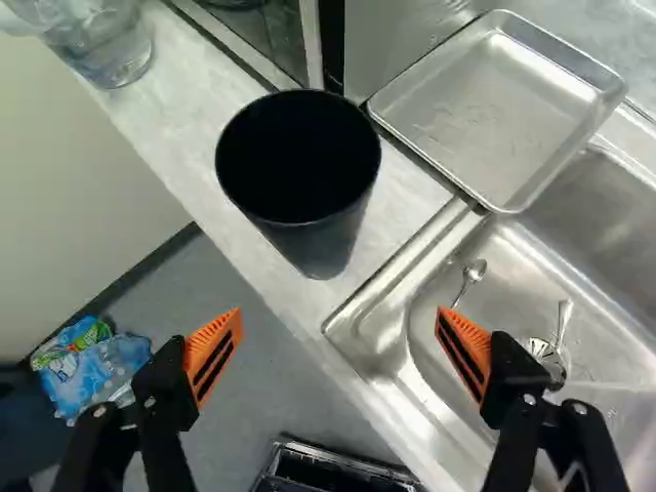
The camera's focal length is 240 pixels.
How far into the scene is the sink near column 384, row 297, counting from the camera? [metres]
Roughly 0.275 metres from the viewpoint.

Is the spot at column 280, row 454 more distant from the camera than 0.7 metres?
Yes.

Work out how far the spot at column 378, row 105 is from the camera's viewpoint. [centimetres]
About 32.9 centimetres.

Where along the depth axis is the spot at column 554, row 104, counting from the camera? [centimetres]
It's roughly 34.9 centimetres from the lens.

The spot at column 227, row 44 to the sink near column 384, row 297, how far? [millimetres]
Looks like 425 millimetres.

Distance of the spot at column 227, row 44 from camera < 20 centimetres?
No.

